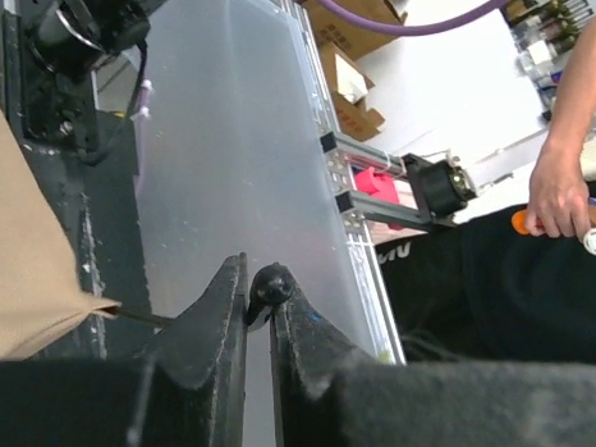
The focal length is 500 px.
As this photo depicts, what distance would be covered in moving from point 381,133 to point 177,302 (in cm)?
195.1

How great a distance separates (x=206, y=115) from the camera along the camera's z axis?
2.037 feet

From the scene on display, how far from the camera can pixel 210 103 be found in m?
0.637

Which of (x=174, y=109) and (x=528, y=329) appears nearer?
(x=174, y=109)

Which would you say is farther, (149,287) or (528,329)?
(528,329)

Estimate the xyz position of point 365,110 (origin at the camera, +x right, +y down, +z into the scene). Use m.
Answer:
(0.277, -0.468, 2.096)

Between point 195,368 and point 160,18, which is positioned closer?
point 195,368

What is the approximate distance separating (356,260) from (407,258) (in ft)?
1.086

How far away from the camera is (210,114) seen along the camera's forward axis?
0.629 m

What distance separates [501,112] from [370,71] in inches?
24.58

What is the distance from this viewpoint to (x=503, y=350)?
3.168ft

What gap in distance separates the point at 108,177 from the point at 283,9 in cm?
57.5

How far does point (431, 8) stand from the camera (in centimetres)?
227.1

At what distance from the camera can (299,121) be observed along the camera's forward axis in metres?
0.804

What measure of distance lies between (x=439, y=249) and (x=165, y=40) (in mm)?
689

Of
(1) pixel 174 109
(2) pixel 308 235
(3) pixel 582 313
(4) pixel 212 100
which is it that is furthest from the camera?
(3) pixel 582 313

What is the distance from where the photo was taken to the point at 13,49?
0.423m

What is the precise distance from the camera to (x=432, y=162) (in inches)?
41.21

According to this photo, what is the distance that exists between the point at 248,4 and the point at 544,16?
183.0 centimetres

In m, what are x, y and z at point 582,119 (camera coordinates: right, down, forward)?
(0.408, -0.149, 0.739)

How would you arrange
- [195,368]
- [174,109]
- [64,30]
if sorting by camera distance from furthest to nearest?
[174,109] > [64,30] > [195,368]

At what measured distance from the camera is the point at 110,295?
42.1cm

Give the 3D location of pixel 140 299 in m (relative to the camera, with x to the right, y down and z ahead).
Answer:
(-0.142, 0.068, 0.445)
